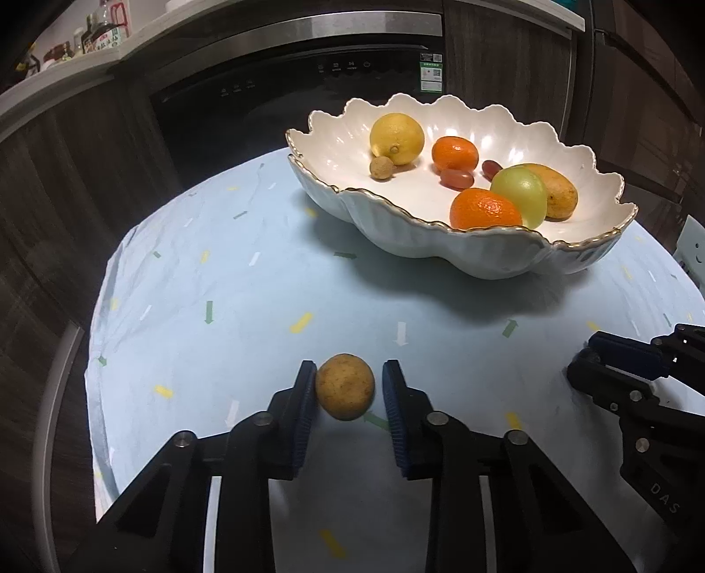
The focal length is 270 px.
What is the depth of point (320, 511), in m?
0.086
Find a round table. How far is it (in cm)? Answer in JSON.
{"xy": [265, 287], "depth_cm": 16.6}
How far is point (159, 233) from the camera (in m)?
0.226
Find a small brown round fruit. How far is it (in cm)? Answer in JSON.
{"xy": [345, 393], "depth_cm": 10.2}
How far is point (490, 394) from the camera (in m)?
0.112
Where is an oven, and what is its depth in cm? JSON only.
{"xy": [309, 79], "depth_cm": 36.2}
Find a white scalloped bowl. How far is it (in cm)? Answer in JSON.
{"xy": [485, 256], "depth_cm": 10.2}
